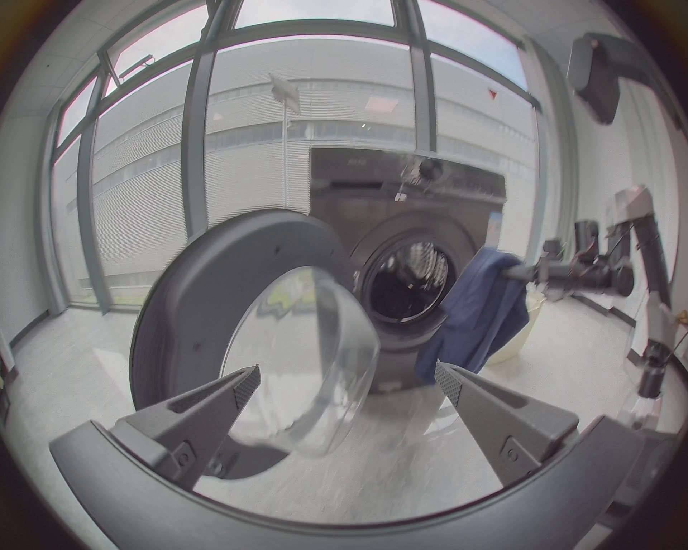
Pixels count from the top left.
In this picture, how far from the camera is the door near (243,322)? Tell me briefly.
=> 179 mm, roughly.
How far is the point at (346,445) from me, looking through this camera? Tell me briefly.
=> Roughly 477 mm.
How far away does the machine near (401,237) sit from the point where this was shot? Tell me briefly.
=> I'd say 461 mm.
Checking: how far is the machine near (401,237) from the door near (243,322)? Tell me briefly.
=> I get 406 mm.
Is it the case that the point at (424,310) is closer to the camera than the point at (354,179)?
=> nope
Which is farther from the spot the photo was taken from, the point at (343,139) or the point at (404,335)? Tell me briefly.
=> The point at (404,335), I'd say.
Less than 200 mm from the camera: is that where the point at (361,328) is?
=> nope
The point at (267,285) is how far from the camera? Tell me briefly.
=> Approximately 203 mm.
